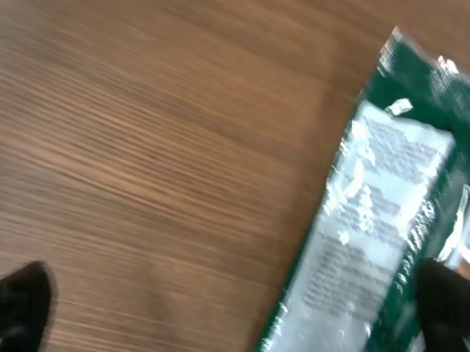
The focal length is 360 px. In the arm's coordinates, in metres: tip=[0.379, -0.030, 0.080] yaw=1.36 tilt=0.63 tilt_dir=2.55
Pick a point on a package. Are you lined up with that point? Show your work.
Package: pixel (457, 181)
Going straight down, the gripper lands at: (183, 240)
Error right in the image ≈ 0.150 m
Error up in the image ≈ 0.032 m
Image right, in the arm's axes = (cos(yaw), sin(yaw)) = (cos(1.36), sin(1.36)) = (0.209, 0.978)
Image up, in the arm's axes = (-sin(yaw), cos(yaw)) = (-0.978, 0.209)
Move = error right × image right + error up × image up = 0.150 × (0.209, 0.978) + 0.032 × (-0.978, 0.209) = (0.000, 0.153) m
New position = tip + move = (0.379, -0.030) + (0.000, 0.153) = (0.379, 0.123) m
Distance to move = √(0.000² + 0.153²) = 0.153 m
Lined up (within 0.02 m)? 0.153 ≥ 0.02, so no
